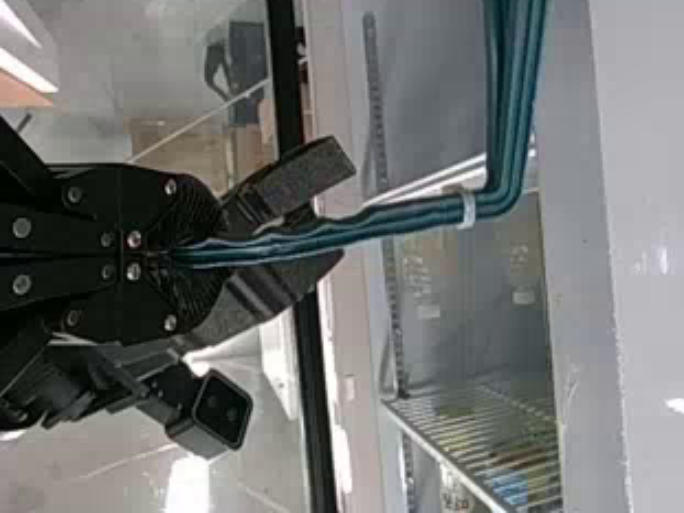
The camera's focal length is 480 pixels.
Input: Tell me how far into the scene the spot at 445,34 sits, measured from the camera. (Unit: centimetres)
Output: 51.4 centimetres.
Input: Depth estimate for the spot at 56,368, please. (Unit: centimetres)
Output: 32.0 centimetres.
Input: Need depth of the spot at 458,370 from the camera. (Unit: centimetres)
Output: 66.0 centimetres.
Input: How far away does the spot at 418,108 sit from the point where this was shot? (Unit: centimetres)
Output: 56.7 centimetres.
